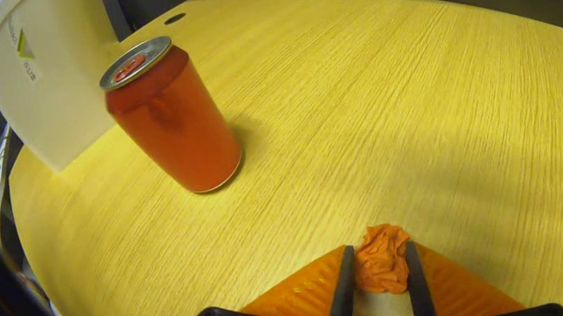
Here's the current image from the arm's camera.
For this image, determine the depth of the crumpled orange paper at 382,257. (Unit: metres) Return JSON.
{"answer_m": 0.131}

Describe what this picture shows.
A gripper holds a crumpled orange item above a wooden table, with a red can standing near a white container.

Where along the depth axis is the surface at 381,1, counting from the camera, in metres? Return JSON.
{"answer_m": 0.327}

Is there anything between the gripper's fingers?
Yes, the gripper has something crumpled between its fingers.

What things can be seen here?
A red can, a crumpled orange item, a white container, a wooden table and gripper fingers.

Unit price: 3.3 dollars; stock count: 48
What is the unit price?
3.3 dollars

